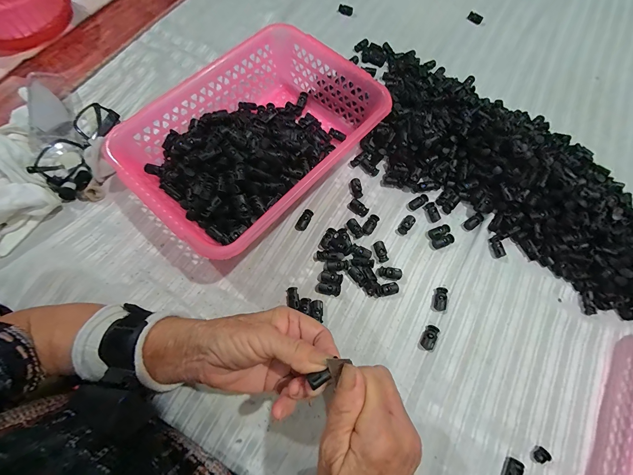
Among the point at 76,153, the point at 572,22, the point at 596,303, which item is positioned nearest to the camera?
the point at 596,303

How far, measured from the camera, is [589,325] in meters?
0.323

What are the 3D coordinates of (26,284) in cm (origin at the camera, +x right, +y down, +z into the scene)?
(-34.9, 5.7, 32.4)

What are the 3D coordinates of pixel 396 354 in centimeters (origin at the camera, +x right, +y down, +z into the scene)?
(9.2, 13.4, 31.1)

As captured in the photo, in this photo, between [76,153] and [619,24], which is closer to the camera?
[76,153]

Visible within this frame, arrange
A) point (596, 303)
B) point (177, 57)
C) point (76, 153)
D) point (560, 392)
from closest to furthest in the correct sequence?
point (560, 392) < point (596, 303) < point (76, 153) < point (177, 57)

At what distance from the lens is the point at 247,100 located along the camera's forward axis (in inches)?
15.95

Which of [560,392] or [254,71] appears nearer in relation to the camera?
[560,392]

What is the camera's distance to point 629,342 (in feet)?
1.042

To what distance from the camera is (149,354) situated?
0.732ft

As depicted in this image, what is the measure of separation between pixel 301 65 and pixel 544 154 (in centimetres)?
35.5

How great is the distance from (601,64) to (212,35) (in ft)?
2.277

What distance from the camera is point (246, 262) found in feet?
1.116

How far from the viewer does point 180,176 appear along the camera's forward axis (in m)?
0.319

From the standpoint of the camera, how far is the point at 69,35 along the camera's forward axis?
48.4 cm

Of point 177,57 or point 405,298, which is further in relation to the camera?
point 177,57

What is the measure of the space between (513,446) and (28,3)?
90.2 centimetres

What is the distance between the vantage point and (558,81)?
18.25 inches

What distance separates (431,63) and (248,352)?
521 mm

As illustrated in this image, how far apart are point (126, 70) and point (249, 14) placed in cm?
23.9

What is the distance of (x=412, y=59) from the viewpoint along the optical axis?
1.487 ft

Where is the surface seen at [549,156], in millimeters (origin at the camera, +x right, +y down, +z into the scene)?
(310, -108, 360)

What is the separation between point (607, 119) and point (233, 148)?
0.601m
